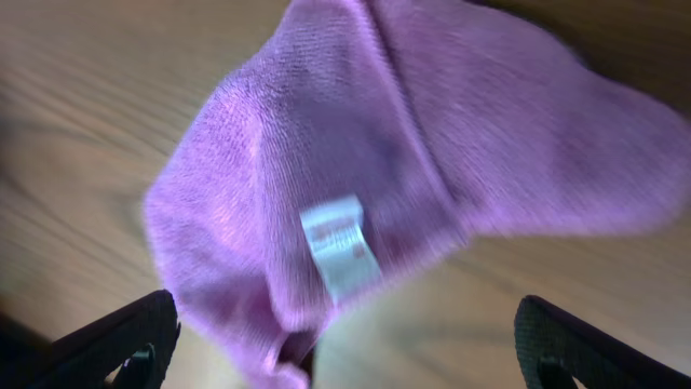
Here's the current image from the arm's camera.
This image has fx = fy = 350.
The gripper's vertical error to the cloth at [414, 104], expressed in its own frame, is 0.04 meters up.
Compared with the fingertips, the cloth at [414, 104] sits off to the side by 0.03 meters right.
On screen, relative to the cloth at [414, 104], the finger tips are lower.
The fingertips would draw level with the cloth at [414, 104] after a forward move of 0.09 meters.
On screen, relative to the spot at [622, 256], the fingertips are lower.
